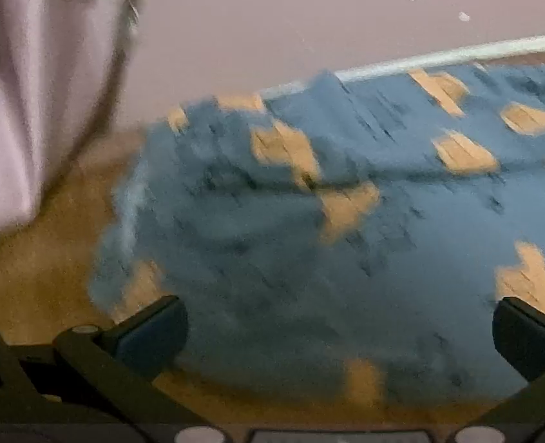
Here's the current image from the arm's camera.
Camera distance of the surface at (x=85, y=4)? 0.316 m
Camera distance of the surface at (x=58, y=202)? 0.351 m
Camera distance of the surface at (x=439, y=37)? 0.486 m
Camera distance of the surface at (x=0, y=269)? 0.302 m
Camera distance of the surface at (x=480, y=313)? 0.238 m
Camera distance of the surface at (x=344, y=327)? 0.238 m
